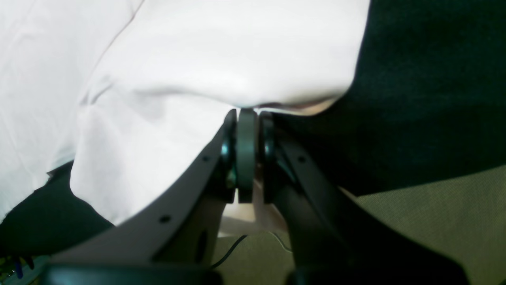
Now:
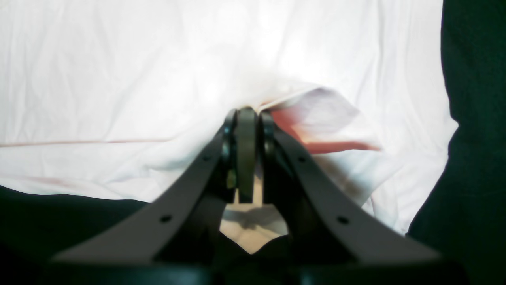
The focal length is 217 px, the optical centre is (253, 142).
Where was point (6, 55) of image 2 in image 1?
out of view
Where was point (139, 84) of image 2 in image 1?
out of view
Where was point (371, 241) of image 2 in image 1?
on the gripper
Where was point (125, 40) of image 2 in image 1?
out of view
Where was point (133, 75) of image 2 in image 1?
out of view
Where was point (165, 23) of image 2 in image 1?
out of view
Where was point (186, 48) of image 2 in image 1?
out of view
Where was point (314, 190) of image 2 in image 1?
on the gripper
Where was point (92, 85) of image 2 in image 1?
out of view
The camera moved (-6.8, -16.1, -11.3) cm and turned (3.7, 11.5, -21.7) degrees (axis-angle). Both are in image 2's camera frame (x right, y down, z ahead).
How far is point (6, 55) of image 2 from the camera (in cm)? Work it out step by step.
Same point in image 1: out of view, so can't triangulate
Depth by eye ~ 26.0 cm
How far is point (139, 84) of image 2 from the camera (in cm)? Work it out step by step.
Same point in image 1: out of view, so can't triangulate
Depth by eye ~ 22.2 cm
